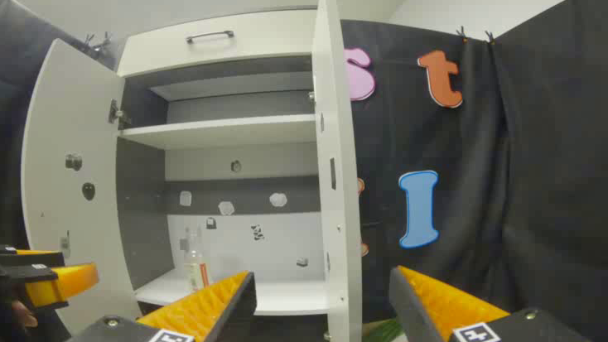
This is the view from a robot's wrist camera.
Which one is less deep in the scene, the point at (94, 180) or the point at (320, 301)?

the point at (94, 180)

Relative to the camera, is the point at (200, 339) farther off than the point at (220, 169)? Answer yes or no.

no

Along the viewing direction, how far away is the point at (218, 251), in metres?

0.772 m

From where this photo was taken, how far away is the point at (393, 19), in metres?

1.999 m

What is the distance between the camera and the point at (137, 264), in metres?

0.538 m

